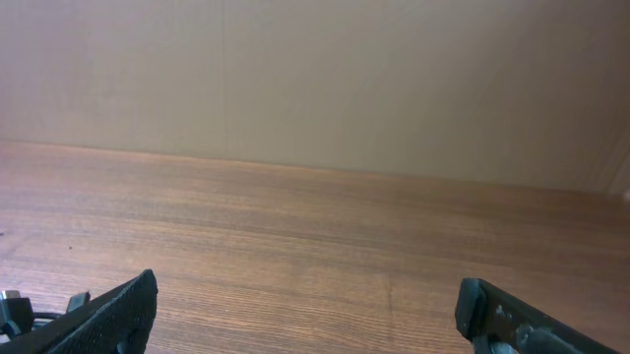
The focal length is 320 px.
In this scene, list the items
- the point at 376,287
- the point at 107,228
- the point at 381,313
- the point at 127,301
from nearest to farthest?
the point at 127,301 → the point at 381,313 → the point at 376,287 → the point at 107,228

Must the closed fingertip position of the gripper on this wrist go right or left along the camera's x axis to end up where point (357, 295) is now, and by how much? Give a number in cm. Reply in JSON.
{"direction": "right", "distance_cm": 5.0}

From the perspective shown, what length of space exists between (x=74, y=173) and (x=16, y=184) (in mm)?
78

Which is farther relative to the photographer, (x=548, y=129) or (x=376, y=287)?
(x=548, y=129)

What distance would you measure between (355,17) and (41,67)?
0.603m

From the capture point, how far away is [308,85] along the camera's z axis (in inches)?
22.74

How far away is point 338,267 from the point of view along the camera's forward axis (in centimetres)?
38.0

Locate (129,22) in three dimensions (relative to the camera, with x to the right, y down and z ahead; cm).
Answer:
(-32.3, -27.4, 56.1)

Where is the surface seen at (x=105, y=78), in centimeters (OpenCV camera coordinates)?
(-39.6, -18.9, 60.9)

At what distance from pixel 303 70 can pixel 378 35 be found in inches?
5.46

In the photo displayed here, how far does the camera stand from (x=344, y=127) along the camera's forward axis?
605 mm

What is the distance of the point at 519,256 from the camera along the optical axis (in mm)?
419

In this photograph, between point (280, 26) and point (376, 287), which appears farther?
point (280, 26)

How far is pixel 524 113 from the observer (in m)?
0.561

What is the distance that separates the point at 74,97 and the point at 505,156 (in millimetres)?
849

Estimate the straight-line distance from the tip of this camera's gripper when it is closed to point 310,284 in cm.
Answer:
27.1

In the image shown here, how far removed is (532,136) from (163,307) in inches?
25.19

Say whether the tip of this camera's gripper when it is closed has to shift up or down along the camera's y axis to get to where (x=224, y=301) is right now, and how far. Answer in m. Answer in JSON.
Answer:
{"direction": "down", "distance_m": 0.093}

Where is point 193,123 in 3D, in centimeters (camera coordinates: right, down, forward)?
(-23.4, -10.5, 63.1)

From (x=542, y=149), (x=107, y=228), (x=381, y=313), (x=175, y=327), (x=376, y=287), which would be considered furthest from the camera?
(x=542, y=149)

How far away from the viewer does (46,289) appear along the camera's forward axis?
1.065ft

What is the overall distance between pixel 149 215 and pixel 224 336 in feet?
0.805

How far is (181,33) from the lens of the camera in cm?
56.1

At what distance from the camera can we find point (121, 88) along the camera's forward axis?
24.19 inches

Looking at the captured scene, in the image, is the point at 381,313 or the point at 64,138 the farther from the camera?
the point at 64,138

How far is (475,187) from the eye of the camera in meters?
0.600

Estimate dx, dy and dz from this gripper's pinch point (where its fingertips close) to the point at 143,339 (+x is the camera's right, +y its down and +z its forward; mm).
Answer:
(-47, 11, -7)
